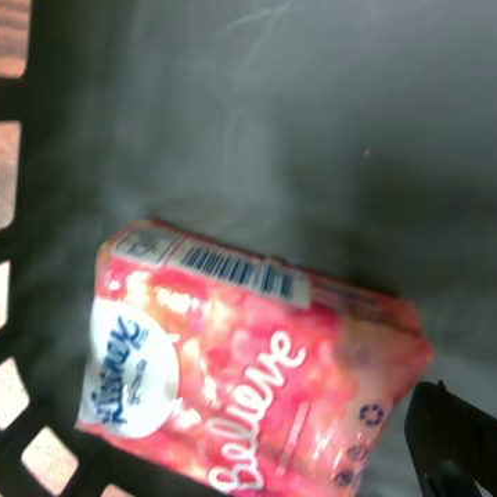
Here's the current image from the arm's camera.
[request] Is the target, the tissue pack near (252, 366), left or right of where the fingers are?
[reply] right
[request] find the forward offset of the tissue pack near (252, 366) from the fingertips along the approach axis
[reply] 0.005 metres
